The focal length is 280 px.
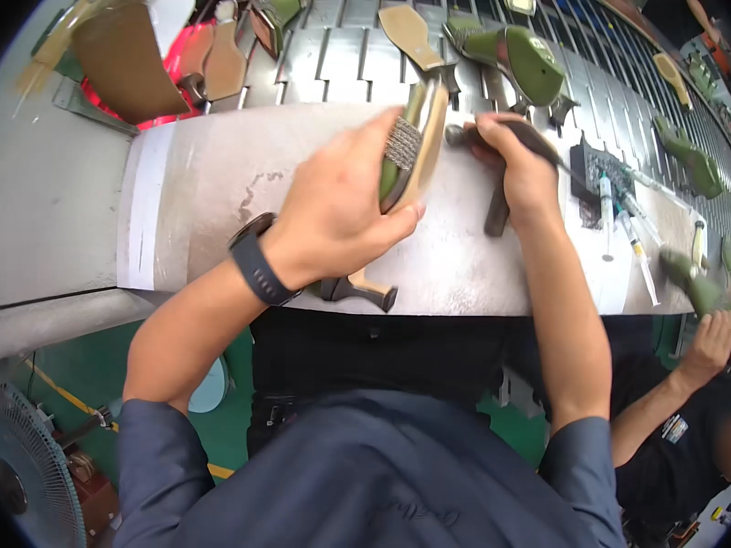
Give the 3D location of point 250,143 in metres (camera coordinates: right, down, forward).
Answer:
(-0.140, -0.158, 0.295)

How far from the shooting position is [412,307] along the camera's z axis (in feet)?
1.039

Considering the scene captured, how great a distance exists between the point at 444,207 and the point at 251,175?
22.8 cm

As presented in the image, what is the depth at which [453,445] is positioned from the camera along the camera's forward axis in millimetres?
259

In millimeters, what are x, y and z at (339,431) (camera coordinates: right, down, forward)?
(-29, 168, 268)

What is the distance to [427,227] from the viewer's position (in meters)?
0.308

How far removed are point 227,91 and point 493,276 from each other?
0.477 m

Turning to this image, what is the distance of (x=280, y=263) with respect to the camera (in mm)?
190

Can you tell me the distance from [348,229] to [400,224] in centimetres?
4.5

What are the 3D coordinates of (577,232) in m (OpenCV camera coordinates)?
(0.294, -0.060, 0.307)

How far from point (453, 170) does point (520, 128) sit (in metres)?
0.099

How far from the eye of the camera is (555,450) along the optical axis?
221 millimetres

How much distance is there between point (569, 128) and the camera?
34.4 centimetres

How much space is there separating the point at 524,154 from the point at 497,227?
0.304 feet

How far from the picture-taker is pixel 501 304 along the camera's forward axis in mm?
313

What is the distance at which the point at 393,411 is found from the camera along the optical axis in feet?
1.062

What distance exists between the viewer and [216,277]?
0.198 m

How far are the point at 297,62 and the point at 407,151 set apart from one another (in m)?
0.321
